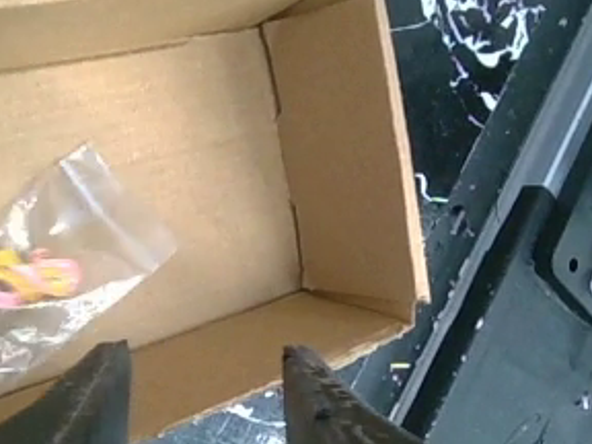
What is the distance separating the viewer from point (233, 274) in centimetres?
25.5

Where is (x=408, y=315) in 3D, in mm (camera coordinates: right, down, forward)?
(32, 27, 236)

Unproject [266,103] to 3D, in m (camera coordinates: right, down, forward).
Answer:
(-0.010, -0.038, 0.261)

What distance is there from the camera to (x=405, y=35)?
0.990 feet

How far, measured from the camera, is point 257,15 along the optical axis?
24.4 centimetres

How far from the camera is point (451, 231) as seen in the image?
1.080 ft

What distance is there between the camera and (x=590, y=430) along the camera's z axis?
0.373m

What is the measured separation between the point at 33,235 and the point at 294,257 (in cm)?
9.0

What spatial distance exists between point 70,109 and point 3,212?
0.115 feet

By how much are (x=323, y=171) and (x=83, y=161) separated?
0.073 m

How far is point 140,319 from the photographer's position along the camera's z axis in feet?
0.773

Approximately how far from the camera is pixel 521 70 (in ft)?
1.138

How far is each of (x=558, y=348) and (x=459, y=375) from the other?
0.196ft

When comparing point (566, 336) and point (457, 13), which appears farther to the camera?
point (566, 336)

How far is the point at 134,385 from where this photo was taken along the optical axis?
0.695 ft

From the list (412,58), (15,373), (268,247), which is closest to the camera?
(15,373)

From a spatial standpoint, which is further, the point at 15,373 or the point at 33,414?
the point at 15,373

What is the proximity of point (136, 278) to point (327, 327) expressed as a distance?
0.058m

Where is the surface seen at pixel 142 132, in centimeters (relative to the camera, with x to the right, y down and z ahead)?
(-4.6, -2.6, 23.6)

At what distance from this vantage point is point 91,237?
0.741ft

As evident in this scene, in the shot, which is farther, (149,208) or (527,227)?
(527,227)

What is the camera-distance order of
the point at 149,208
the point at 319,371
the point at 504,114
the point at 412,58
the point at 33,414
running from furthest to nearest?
the point at 504,114, the point at 412,58, the point at 149,208, the point at 319,371, the point at 33,414

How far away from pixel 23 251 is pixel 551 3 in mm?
252
